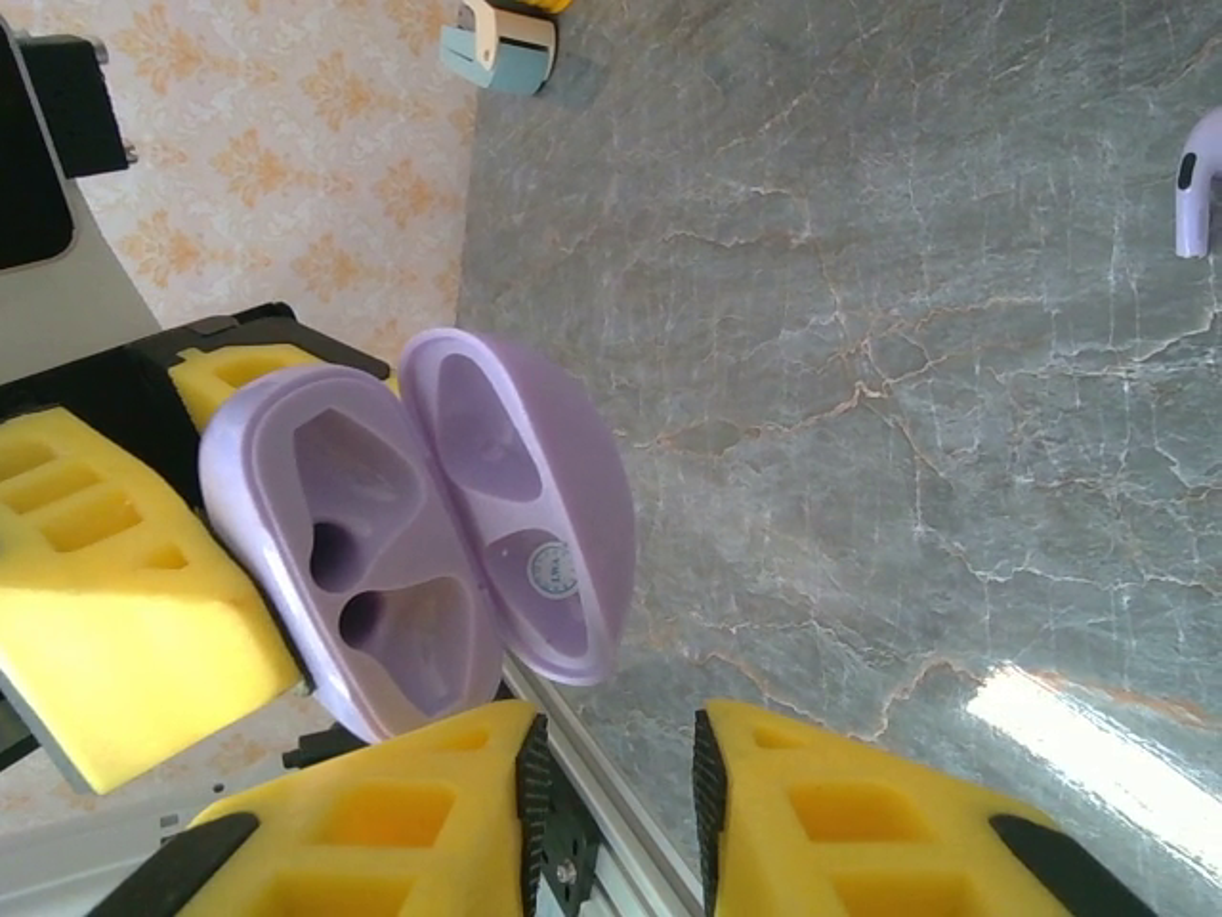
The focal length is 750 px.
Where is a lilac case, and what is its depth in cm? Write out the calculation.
Position in the image: (434, 530)
Edges: (254, 575), (625, 476)
Apparent span = √((625 - 254)² + (575 - 476)²) = 384 px
True span ≈ 4.5 cm
Depth = focal length · true span / apparent span = 750 · 4.5 / 384 = 8.8 cm
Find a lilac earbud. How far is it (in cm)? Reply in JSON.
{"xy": [1190, 247], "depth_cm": 17.3}
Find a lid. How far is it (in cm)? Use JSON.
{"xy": [520, 438], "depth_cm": 8.9}
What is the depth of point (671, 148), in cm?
36.3
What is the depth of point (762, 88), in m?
0.305
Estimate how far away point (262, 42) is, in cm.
57.3
